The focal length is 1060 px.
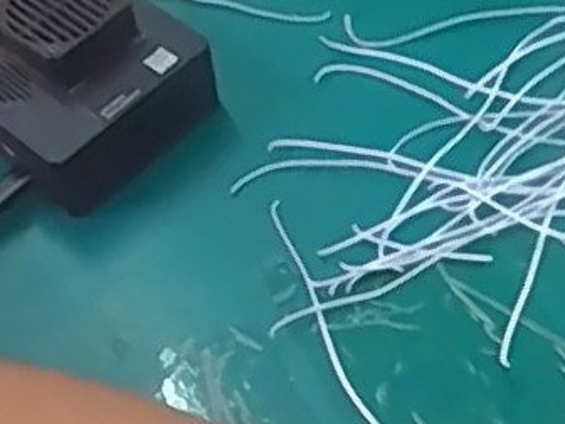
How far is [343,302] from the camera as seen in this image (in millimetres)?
356

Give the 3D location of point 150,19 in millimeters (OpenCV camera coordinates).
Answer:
(-49, -70, 396)

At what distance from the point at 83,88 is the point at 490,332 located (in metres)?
0.17

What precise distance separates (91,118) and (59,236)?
0.05 m

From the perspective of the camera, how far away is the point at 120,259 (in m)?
0.38

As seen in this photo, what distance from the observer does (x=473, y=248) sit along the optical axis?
367mm

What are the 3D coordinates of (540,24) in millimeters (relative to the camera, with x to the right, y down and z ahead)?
(102, -74, 428)

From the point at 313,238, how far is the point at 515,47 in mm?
121

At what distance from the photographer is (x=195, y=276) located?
368 millimetres

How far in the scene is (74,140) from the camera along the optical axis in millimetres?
367

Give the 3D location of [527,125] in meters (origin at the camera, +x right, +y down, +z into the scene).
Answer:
(0.090, -0.031, 0.393)

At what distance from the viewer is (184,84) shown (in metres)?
0.39

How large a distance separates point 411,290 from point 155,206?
102 millimetres

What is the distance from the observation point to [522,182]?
1.237 ft

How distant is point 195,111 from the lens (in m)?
0.40

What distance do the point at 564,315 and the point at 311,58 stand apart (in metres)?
0.14

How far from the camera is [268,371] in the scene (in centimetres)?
34.3

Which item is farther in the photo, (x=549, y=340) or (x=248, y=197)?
(x=248, y=197)

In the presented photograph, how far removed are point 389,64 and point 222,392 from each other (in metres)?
0.16

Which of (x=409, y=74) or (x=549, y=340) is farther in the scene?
(x=409, y=74)
